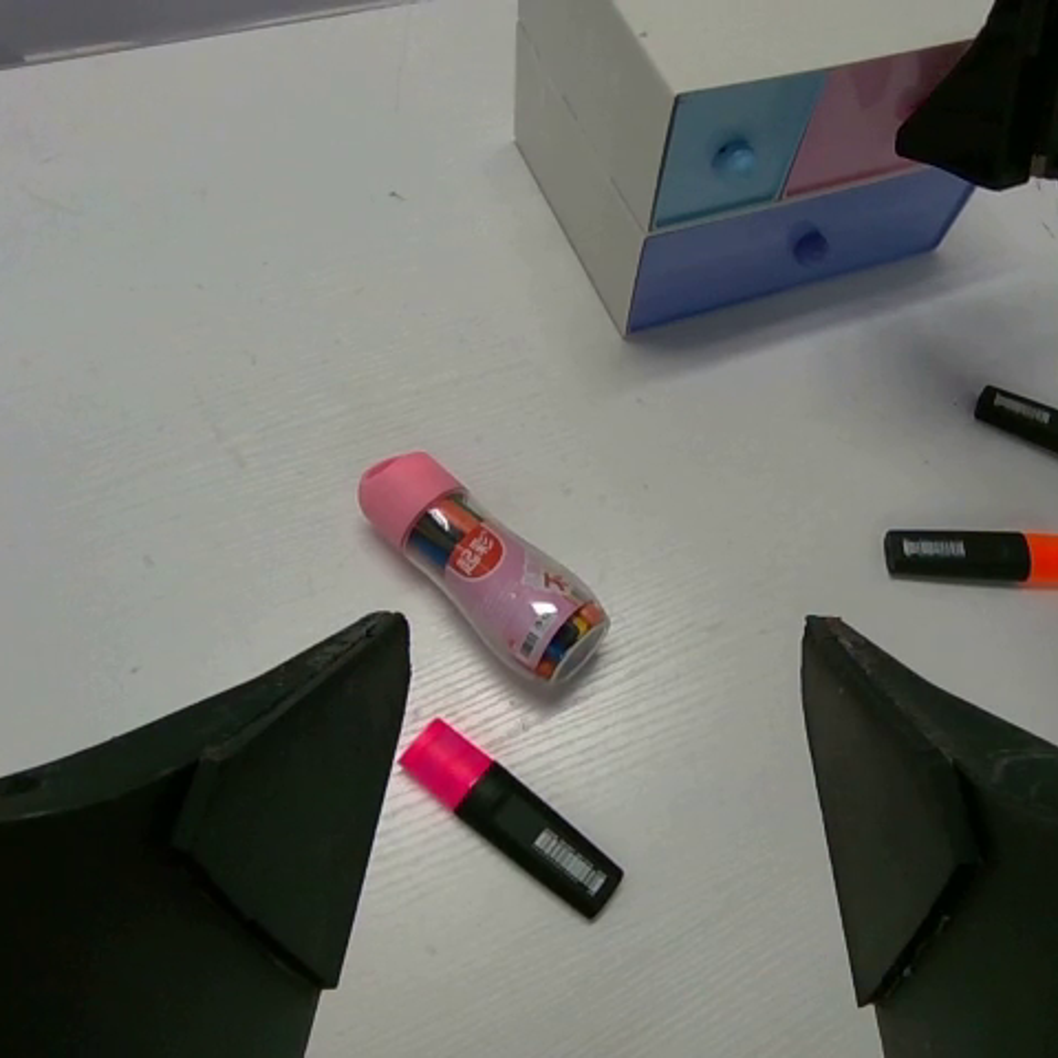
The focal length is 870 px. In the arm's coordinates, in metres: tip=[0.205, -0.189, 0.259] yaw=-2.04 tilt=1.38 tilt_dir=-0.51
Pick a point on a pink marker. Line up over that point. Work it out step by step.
Pink marker: pixel (510, 816)
Where the gripper would land: (522, 842)
Gap right in the image ~ -0.006 m
Gap up in the image ~ 0.010 m
Image right, in the arm's axes = (cos(yaw), sin(yaw)) = (cos(-2.04), sin(-2.04)) = (-0.452, -0.892)
Image up, in the arm's axes = (-sin(yaw), cos(yaw)) = (0.892, -0.452)
Move = gap right * image right + gap up * image up = -0.006 * (-0.452, -0.892) + 0.010 * (0.892, -0.452) = (0.012, 0.001) m
Goal = tip + move = (0.205, -0.189) + (0.012, 0.001) = (0.217, -0.188) m
Distance to move = sqrt(0.012**2 + 0.001**2) = 0.012 m
Lined up already (within 0.02 m)? 0.012 < 0.02, so yes
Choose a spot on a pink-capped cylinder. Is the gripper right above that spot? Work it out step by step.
Pink-capped cylinder: pixel (483, 574)
Where the gripper would land: (522, 842)
Gap right in the image ~ -0.026 m
Gap up in the image ~ 0.107 m
Image right, in the arm's axes = (cos(yaw), sin(yaw)) = (cos(-2.04), sin(-2.04)) = (-0.452, -0.892)
Image up, in the arm's axes = (-sin(yaw), cos(yaw)) = (0.892, -0.452)
Move = gap right * image right + gap up * image up = -0.026 * (-0.452, -0.892) + 0.107 * (0.892, -0.452) = (0.107, -0.025) m
Goal = tip + move = (0.205, -0.189) + (0.107, -0.025) = (0.312, -0.214) m
Distance to move = sqrt(0.107**2 + (-0.025)**2) = 0.110 m
Lined up (within 0.02 m)? 0.110 >= 0.02, so no
